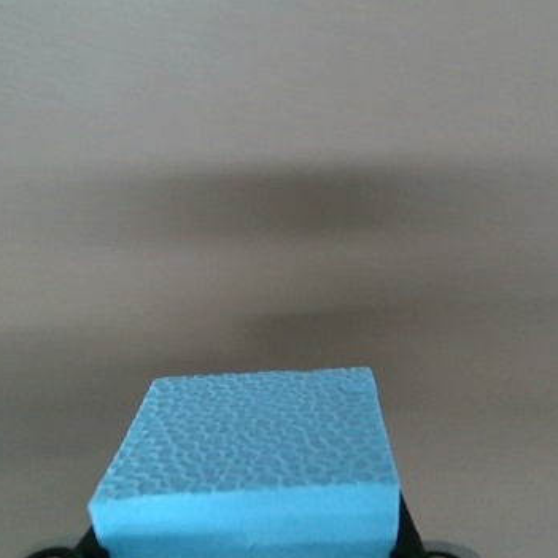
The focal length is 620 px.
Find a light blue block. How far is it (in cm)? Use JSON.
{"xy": [244, 504], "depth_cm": 11.9}
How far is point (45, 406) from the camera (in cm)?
28.6
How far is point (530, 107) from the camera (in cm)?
27.1
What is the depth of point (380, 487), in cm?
11.9
